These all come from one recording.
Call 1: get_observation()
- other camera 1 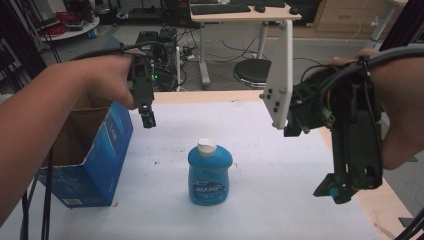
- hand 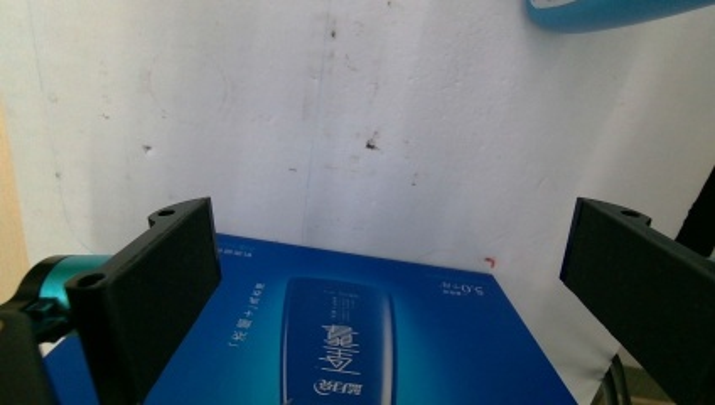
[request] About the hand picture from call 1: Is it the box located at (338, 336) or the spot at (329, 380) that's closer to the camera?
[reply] spot at (329, 380)
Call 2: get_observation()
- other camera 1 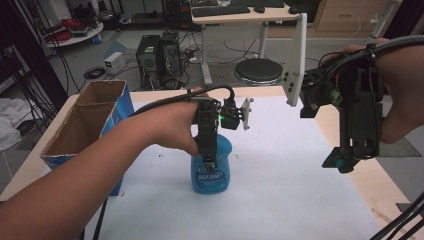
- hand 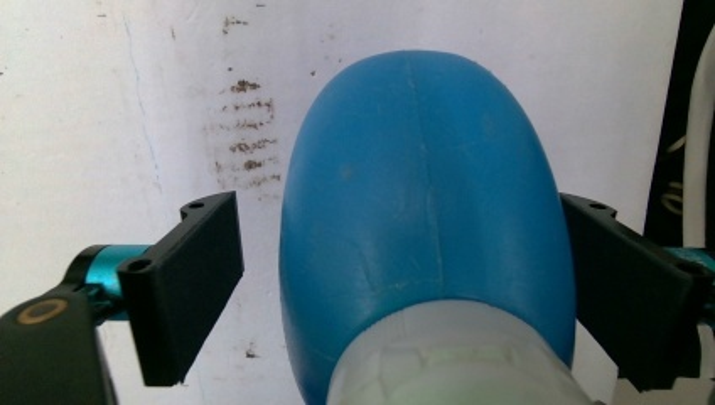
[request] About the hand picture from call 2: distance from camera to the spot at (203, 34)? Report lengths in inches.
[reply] 7.9
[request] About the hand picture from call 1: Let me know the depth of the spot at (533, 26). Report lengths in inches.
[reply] 9.2
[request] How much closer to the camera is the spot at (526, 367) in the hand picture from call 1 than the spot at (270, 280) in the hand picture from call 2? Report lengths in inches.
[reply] 1.6
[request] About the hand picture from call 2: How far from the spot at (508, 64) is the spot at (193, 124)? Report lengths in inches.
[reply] 7.2
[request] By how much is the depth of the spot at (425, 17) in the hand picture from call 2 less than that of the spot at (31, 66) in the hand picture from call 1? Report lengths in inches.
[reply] 1.4
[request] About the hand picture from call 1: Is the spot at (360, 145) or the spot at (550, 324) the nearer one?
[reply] spot at (360, 145)
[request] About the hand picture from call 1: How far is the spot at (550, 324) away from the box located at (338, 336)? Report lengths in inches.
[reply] 8.7
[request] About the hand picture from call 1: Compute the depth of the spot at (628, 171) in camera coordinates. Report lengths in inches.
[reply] 10.7
